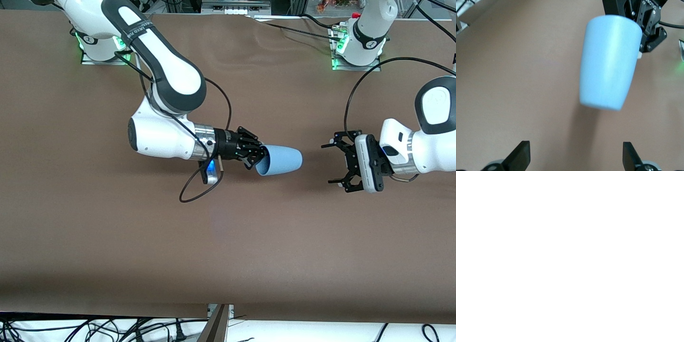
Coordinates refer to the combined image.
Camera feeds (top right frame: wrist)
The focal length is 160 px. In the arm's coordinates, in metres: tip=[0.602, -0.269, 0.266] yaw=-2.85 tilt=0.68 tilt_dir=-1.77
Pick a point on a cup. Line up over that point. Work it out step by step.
Cup: pixel (608, 63)
Spot straight below the gripper: (545, 159)
Error right in the image ≈ 0.021 m
Error up in the image ≈ 0.078 m
Image right, in the arm's axes = (cos(yaw), sin(yaw)) = (cos(-2.85), sin(-2.85)) = (-0.958, -0.287)
Image up, in the arm's axes = (-sin(yaw), cos(yaw)) = (0.287, -0.958)
Move = error right · image right + error up · image up = 0.021 · (-0.958, -0.287) + 0.078 · (0.287, -0.958) = (0.002, -0.081) m
New position = tip + move = (0.602, -0.269) + (0.002, -0.081) = (0.604, -0.350) m
Length of the move = √(0.002² + (-0.081)²) = 0.081 m
Lined up before moving (within 0.02 m)? 0.081 ≥ 0.02, so no
